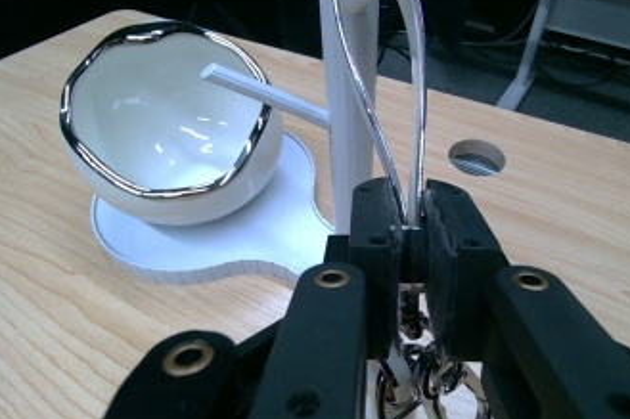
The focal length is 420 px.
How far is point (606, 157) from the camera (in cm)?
37.1
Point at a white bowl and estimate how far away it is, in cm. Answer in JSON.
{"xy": [175, 142], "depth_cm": 31.5}
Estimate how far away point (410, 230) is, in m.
0.098
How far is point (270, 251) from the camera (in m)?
0.281
